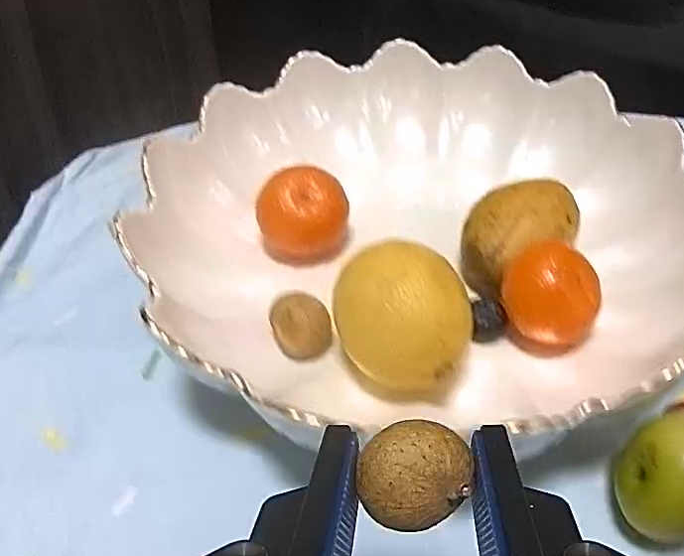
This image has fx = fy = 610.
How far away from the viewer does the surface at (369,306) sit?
226 mm
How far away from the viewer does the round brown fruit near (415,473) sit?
106 mm
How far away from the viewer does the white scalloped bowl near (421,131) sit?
368 mm
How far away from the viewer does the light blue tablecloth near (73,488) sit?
226 mm
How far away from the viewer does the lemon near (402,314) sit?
222 mm
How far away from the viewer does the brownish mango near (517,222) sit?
279 mm
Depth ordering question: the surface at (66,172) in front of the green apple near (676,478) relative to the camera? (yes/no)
no
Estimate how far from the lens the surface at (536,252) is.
251 mm
